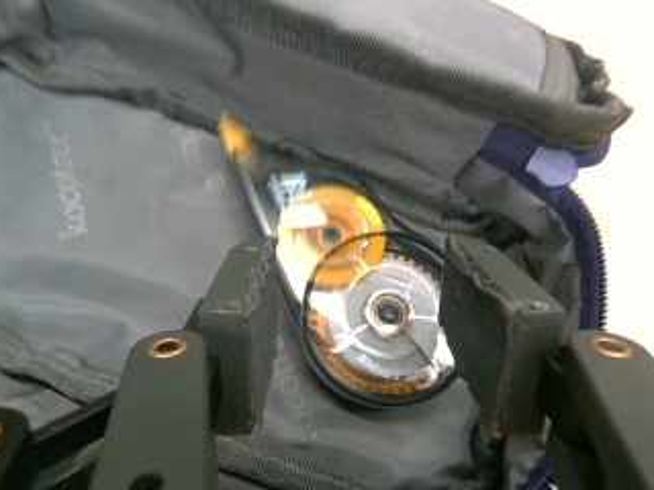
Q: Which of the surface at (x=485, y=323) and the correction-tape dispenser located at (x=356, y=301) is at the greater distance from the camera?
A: The correction-tape dispenser located at (x=356, y=301)
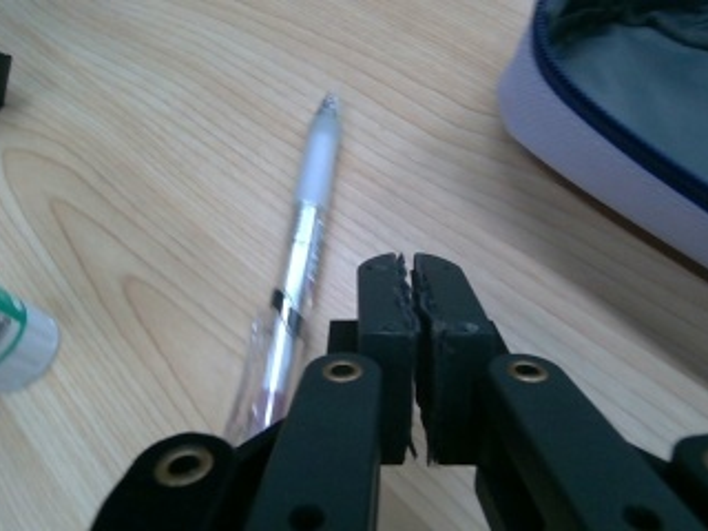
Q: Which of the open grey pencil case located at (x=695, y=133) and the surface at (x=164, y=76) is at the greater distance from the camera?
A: The surface at (x=164, y=76)
